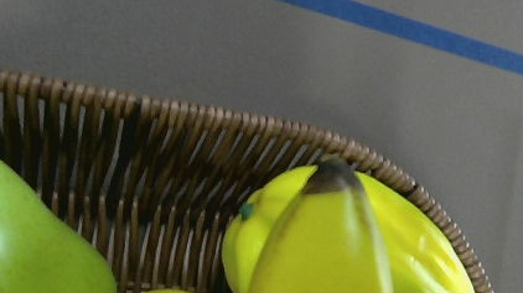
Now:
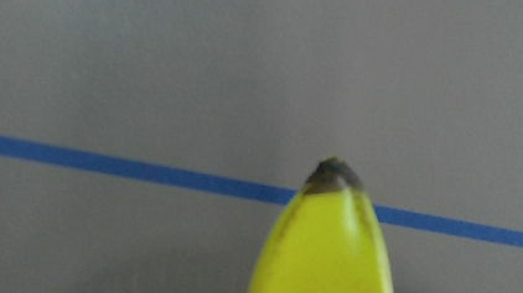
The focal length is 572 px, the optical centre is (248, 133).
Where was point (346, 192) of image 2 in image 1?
moved
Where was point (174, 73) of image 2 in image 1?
out of view
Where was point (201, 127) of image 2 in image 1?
out of view
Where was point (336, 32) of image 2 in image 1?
out of view
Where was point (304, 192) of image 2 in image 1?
moved
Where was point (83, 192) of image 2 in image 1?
out of view
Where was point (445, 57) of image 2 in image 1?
out of view
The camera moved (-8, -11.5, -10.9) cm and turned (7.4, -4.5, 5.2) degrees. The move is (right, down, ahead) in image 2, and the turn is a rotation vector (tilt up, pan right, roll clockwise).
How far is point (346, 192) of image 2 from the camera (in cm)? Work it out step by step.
Same point in image 1: it moved, so can't triangulate
Estimated depth ≈ 13.3 cm
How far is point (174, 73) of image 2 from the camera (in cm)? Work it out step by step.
Same point in image 1: out of view, so can't triangulate
Estimated depth ≈ 35.6 cm
